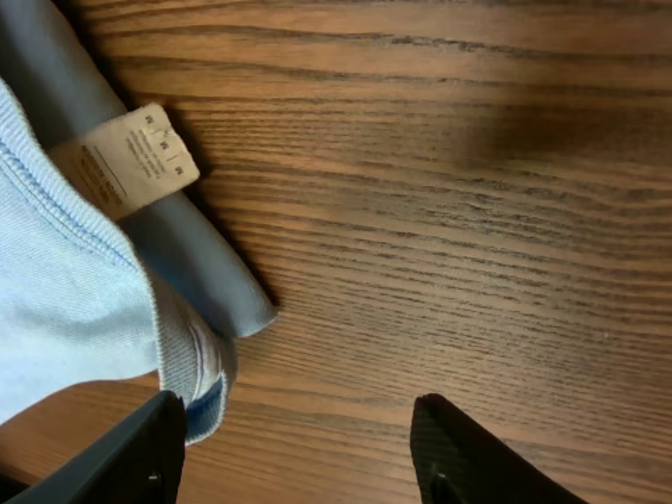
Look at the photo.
Using depth, how far is point 363,346 from point 338,307? (Unit: cm) Roughly is fine.
2 centimeters.
What is the distance between the camera and point 363,346? (Unit: cm) Roughly is fine.
17 centimeters.
camera to point 233,406 longer than camera to point 527,192? (yes/no)
Yes.
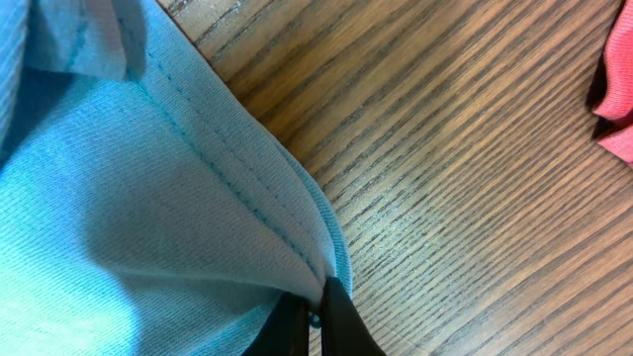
Using depth, how far is point 570,263 from point 151,33? (Unit: cm) Roughly is fine.
15 centimeters.
What is the distance between the camera and point 382,118? (Unit: cm) Roughly is fine.
9 centimeters.
camera to point 151,33 longer than camera to point 587,170? (yes/no)
No.
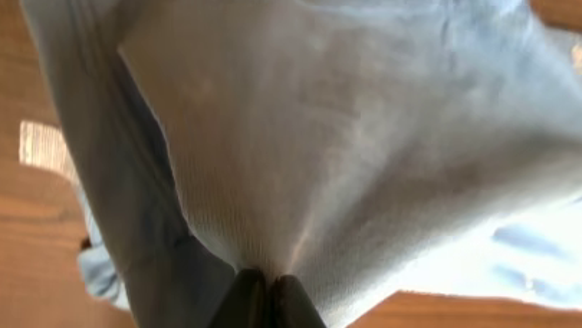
Using depth, how far is point 13,282 from point 13,312? (Unit: cm) Roughly is fine.
3 centimeters.
What is the distance between the camera and point 414,304? (Unit: cm) Roughly is fine.
35 centimeters.
camera to point 13,312 longer than camera to point 576,25? (yes/no)
Yes.
